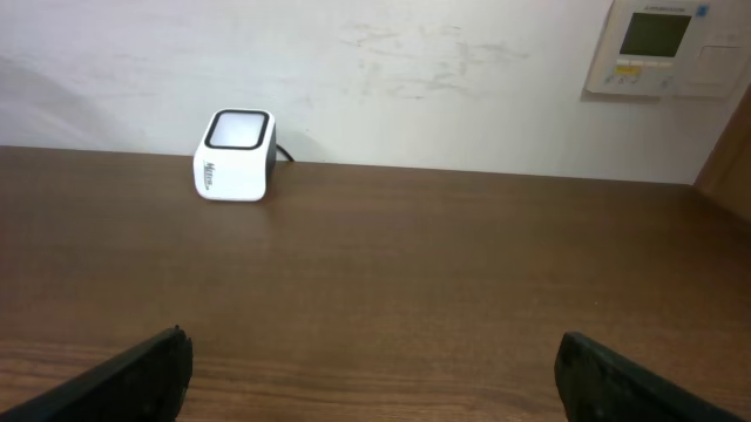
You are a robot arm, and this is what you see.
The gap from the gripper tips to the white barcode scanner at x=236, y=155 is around four hundred thirty millimetres.
